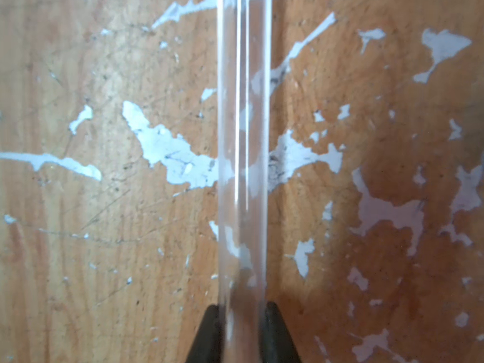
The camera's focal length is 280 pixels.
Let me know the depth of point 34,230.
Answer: around 103 mm
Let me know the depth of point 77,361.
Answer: around 123 mm
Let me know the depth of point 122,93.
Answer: around 85 mm
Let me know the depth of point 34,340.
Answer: around 120 mm
